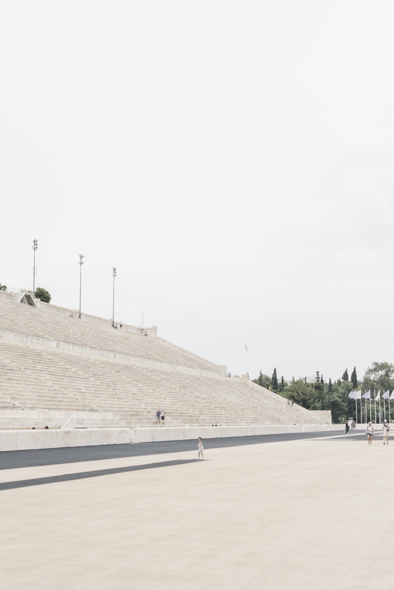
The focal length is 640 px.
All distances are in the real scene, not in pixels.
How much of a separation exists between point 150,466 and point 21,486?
6593 mm

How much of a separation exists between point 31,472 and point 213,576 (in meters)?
13.0

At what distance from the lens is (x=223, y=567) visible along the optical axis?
7637 mm

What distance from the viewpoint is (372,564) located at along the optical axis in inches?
307

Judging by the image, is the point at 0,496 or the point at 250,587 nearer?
the point at 250,587

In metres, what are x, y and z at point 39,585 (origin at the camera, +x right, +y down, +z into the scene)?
(-1.69, 3.12, 6.86)

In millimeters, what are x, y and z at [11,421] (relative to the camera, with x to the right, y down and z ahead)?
(-9076, 6189, 31203)

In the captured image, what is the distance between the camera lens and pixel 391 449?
3338 cm

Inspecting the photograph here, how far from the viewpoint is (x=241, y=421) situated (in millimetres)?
57094

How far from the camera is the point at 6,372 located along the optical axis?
3959cm

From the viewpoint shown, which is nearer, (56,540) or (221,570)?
(221,570)

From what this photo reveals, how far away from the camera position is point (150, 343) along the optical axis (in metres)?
78.0

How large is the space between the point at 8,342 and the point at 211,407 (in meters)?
18.9

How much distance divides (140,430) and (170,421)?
10.0m

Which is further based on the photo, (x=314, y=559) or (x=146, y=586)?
(x=314, y=559)

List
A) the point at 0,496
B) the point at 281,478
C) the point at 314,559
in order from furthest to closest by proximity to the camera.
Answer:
the point at 281,478, the point at 0,496, the point at 314,559

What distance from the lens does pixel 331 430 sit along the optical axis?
71.7m

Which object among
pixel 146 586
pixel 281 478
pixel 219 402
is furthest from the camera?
pixel 219 402

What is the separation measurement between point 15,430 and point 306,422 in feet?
158

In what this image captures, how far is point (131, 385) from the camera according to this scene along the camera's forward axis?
50875 mm

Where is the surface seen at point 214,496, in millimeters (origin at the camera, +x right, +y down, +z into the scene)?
(379, 4466, 14125)

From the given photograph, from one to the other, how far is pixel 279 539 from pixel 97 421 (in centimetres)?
2915

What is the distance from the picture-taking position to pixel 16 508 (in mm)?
12320
